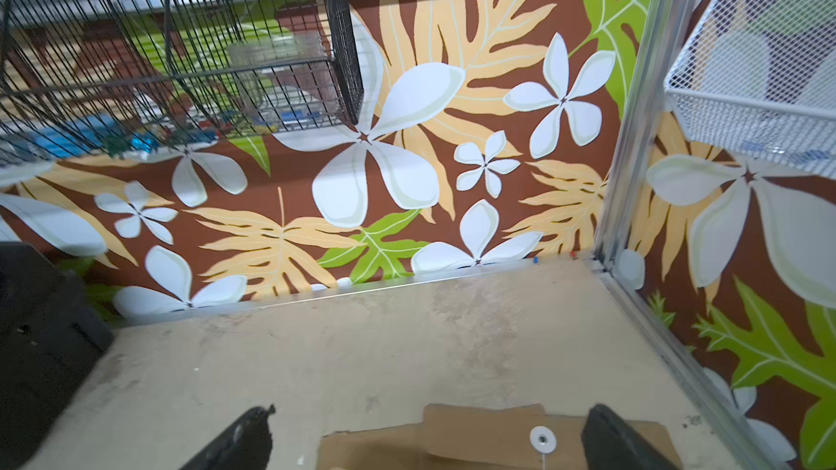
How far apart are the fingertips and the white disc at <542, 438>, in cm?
28.3 cm

